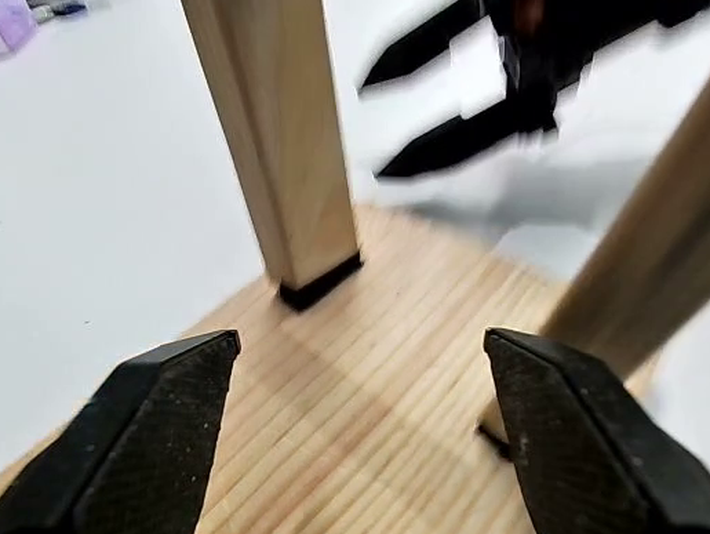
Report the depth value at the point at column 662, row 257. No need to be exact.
7 cm
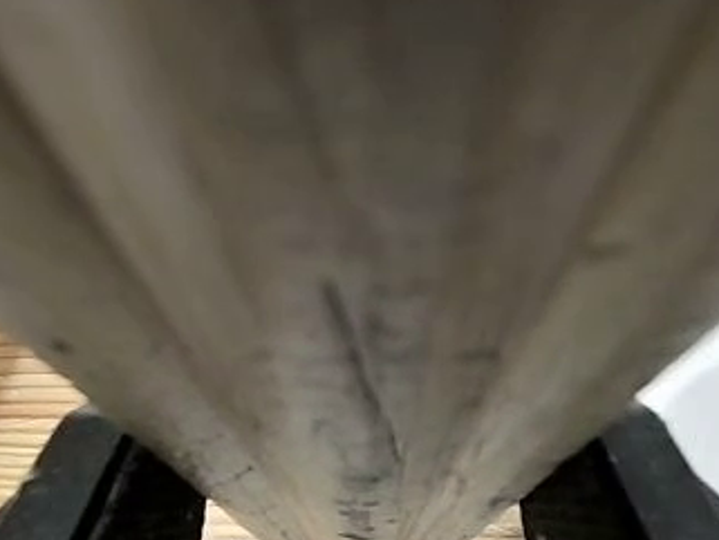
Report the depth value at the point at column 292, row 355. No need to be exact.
5 cm
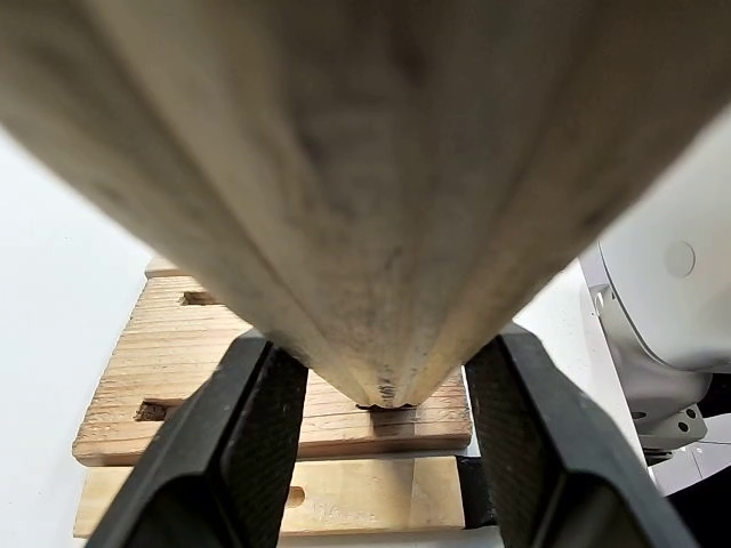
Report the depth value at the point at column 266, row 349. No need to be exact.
7 cm
